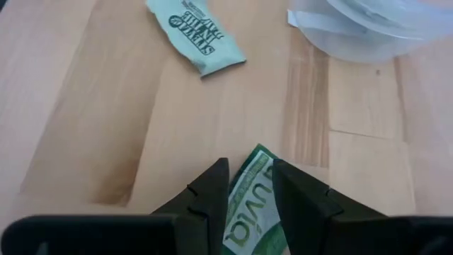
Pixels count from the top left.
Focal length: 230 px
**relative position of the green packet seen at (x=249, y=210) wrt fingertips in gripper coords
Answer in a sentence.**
From the current fingertip position, the green packet seen at (x=249, y=210) is reached by moving 0.1 cm to the left, 1.6 cm down and 1.0 cm back.

